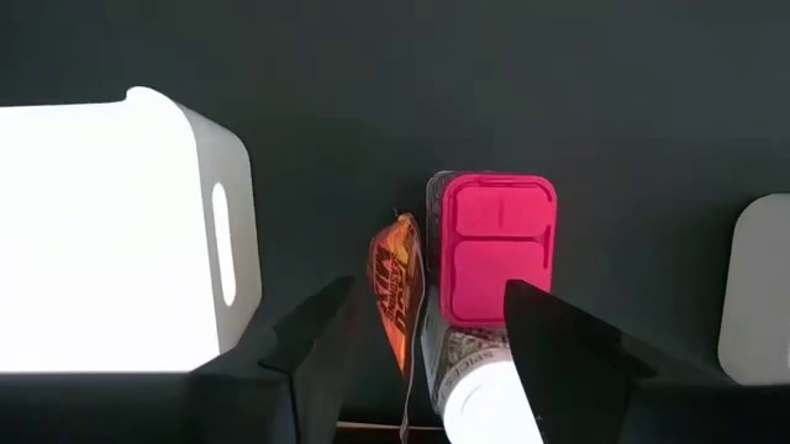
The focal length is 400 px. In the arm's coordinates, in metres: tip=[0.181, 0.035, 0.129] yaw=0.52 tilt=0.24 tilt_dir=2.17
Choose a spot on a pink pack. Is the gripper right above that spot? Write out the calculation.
Pink pack: pixel (500, 248)
Spot straight below the gripper: (423, 247)
Offset right in the image ~ 0.031 m
Offset up in the image ~ 0.002 m
Image right, in the arm's axes = (cos(yaw), sin(yaw)) = (cos(0.52), sin(0.52)) = (0.868, 0.497)
Image up, in the arm's axes = (-sin(yaw), cos(yaw)) = (-0.497, 0.868)
Move = offset right * image right + offset up * image up = 0.031 * (0.868, 0.497) + 0.002 * (-0.497, 0.868) = (0.026, 0.017) m
Target = tip + move = (0.181, 0.035) + (0.026, 0.017) = (0.207, 0.052) m
Length of the move = sqrt(0.026**2 + 0.017**2) = 0.031 m
Lined up (within 0.02 m)? 0.031 >= 0.02, so no
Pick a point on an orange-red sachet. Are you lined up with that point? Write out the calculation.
Orange-red sachet: pixel (395, 284)
Spot straight below the gripper: (423, 247)
Offset right in the image ~ -0.013 m
Offset up in the image ~ -0.016 m
Image right, in the arm's axes = (cos(yaw), sin(yaw)) = (cos(0.52), sin(0.52)) = (0.868, 0.497)
Image up, in the arm's axes = (-sin(yaw), cos(yaw)) = (-0.497, 0.868)
Move = offset right * image right + offset up * image up = -0.013 * (0.868, 0.497) + (-0.016) * (-0.497, 0.868) = (-0.003, -0.020) m
Target = tip + move = (0.181, 0.035) + (-0.003, -0.020) = (0.178, 0.015) m
Length of the move = sqrt((-0.003)**2 + (-0.020)**2) = 0.02022 m
Lined up (within 0.02 m)? 0.02022 >= 0.02, so no
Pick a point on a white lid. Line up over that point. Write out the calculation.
White lid: pixel (494, 401)
Spot straight below the gripper: (423, 247)
Offset right in the image ~ 0.026 m
Offset up in the image ~ -0.054 m
Image right, in the arm's axes = (cos(yaw), sin(yaw)) = (cos(0.52), sin(0.52)) = (0.868, 0.497)
Image up, in the arm's axes = (-sin(yaw), cos(yaw)) = (-0.497, 0.868)
Move = offset right * image right + offset up * image up = 0.026 * (0.868, 0.497) + (-0.054) * (-0.497, 0.868) = (0.049, -0.034) m
Target = tip + move = (0.181, 0.035) + (0.049, -0.034) = (0.230, 0.001) m
Length of the move = sqrt(0.049**2 + (-0.034)**2) = 0.060 m
Lined up before moving (within 0.02 m)? 0.060 >= 0.02, so no
